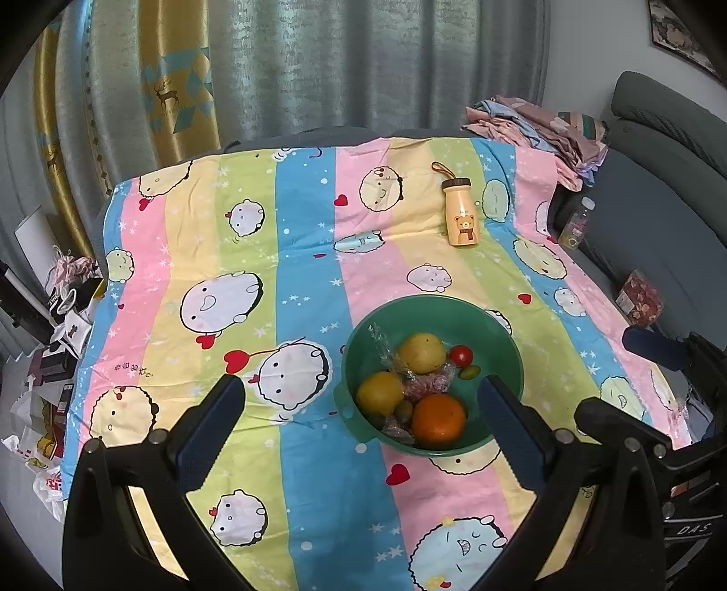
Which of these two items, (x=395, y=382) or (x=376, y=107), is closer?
(x=395, y=382)

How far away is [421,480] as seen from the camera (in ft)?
0.843

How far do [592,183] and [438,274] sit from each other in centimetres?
57.2

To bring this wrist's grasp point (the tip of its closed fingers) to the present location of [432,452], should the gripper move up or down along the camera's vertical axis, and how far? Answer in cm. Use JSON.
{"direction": "down", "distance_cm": 10.5}

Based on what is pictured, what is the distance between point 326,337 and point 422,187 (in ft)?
1.220

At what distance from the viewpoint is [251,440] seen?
290 mm

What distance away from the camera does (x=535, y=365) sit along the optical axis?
355 millimetres

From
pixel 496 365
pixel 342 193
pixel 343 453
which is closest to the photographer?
pixel 343 453

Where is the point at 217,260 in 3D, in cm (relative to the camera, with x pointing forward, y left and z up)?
(52.1, 30.7, 7.7)

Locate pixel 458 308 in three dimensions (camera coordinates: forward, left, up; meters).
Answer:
(0.353, -0.123, -0.016)

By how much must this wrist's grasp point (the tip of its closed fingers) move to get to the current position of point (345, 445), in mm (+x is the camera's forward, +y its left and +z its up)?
(162, 23, -139)

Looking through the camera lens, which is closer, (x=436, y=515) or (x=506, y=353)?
(x=436, y=515)

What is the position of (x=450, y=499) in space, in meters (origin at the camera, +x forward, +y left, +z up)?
(0.235, -0.095, -0.222)

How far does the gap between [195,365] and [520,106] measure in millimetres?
1078

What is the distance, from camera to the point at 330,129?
61.7 cm

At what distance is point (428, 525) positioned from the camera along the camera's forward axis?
215 millimetres

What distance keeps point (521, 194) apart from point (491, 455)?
2.037ft

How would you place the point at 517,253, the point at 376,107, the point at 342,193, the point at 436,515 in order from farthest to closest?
the point at 376,107
the point at 517,253
the point at 342,193
the point at 436,515

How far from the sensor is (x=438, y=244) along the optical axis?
571mm

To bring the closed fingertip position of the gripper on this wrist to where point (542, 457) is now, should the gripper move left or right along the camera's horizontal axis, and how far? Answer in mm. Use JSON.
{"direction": "right", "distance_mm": 51}

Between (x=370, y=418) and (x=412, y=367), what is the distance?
3.19 inches

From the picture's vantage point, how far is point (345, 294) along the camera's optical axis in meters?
0.462

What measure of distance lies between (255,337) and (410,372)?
0.240 metres

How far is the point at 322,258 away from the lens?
540mm

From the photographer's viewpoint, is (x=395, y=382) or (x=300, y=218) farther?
(x=300, y=218)

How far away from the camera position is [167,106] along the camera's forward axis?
0.531 metres

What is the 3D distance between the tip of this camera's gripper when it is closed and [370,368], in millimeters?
221
